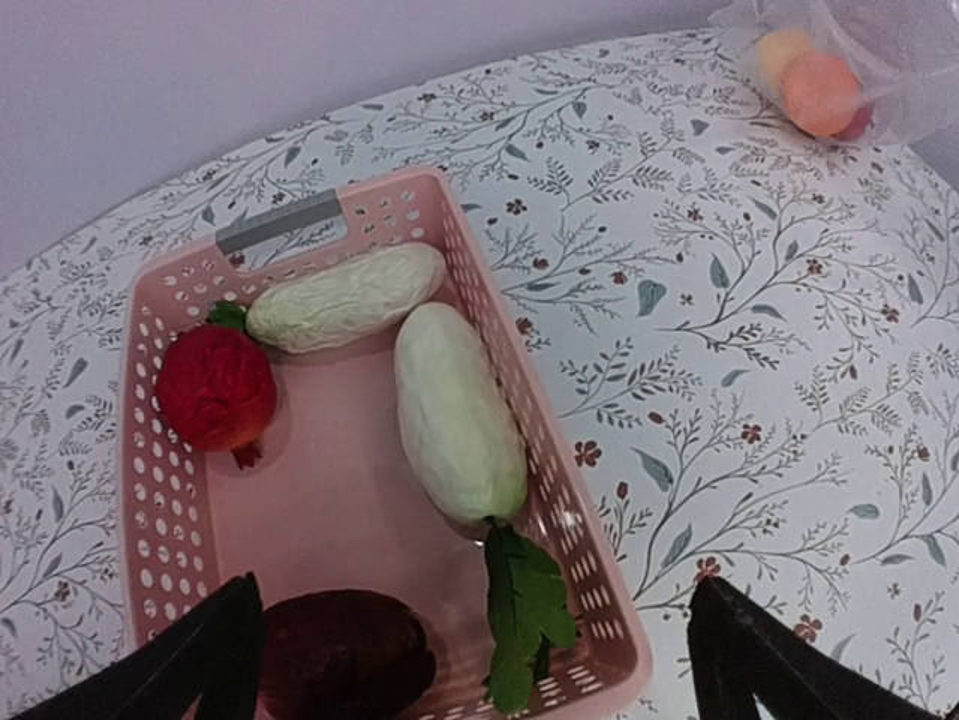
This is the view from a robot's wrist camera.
(1) In an image editor, if I drag the gripper horizontally until it overlaps the red fruit near (x=215, y=383), which direction, right or left, do I drag?
Solution: Left.
(2) To tow the grey handle further from the centre of the photo, which side of it should the rope be tied to, right or left?
Solution: Left.
(3) If you cut the picture in two and binned the half with the part of the pink basket near (x=331, y=513), which half, left or right, did you bin?
Solution: Left.
(4) Does the right half of the photo contain more or less of the grey handle than the left half?
Solution: Less.
(5) If the pink basket near (x=331, y=513) must leave the photo by the nearest side, which way does it travel, right or left?
Solution: Left.
